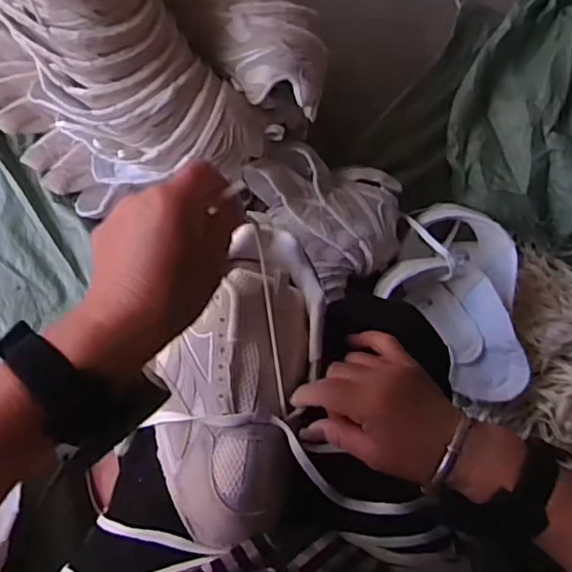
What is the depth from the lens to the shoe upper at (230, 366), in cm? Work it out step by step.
Edges: (255, 224), (201, 545)
Actual size across the view ≈ 25.3 cm
Size in the image = √((255 - 201)² + (545 - 224)²) = 326 px
Focal length ≈ 600 px
Depth = focal length · actual size / size in the image = 600 · 25.3 / 326 = 46.6 cm
